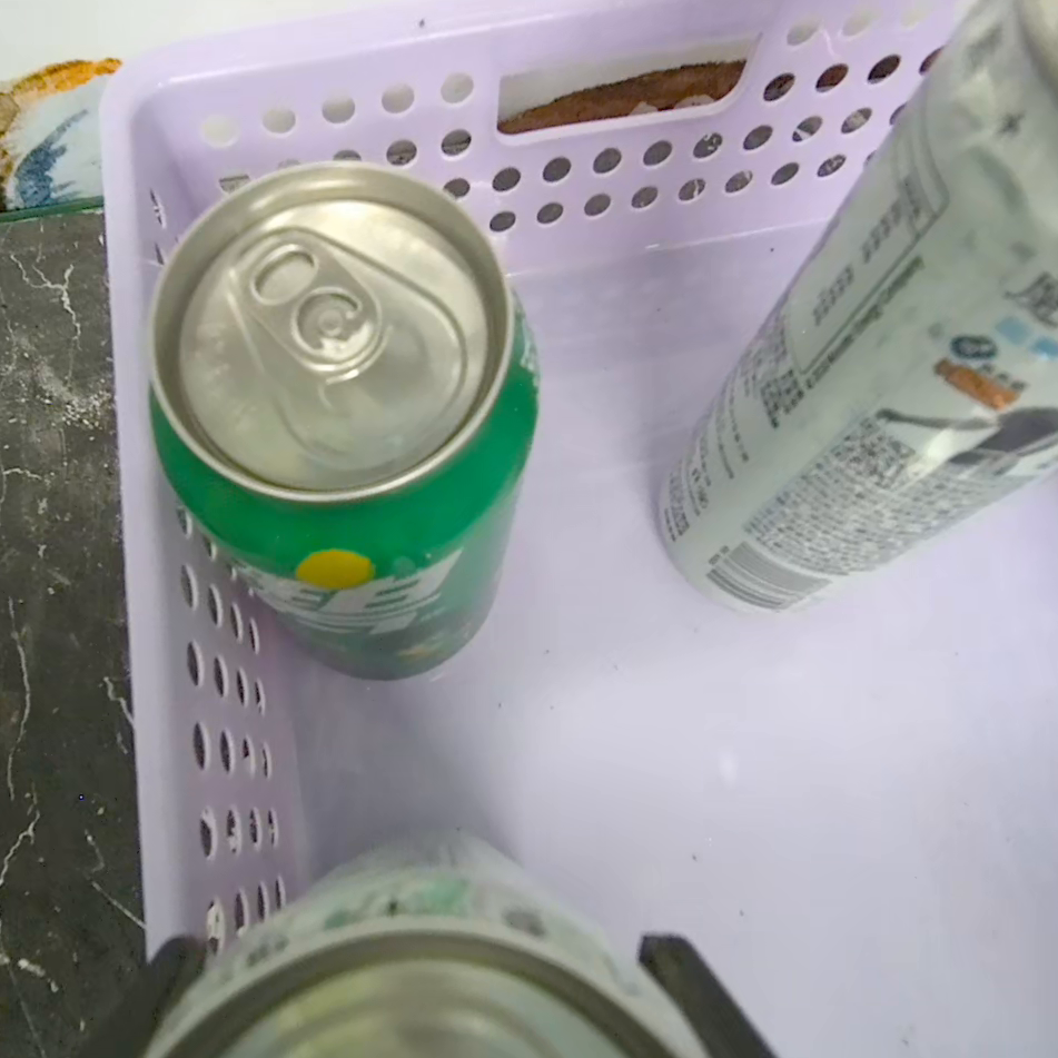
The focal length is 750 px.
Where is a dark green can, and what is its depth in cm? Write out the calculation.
Location: (338, 330)
Edge pixels: (152, 418), (535, 423)
Apparent size = sqrt((535 - 152)^2 + (423 - 418)^2) = 383 px
Real size: about 5.7 cm
Distance = focal length * real size / apparent size = 750 * 5.7 / 383 = 11.2 cm
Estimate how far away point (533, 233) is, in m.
0.212
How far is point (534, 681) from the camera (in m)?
0.206
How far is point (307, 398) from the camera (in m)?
0.108
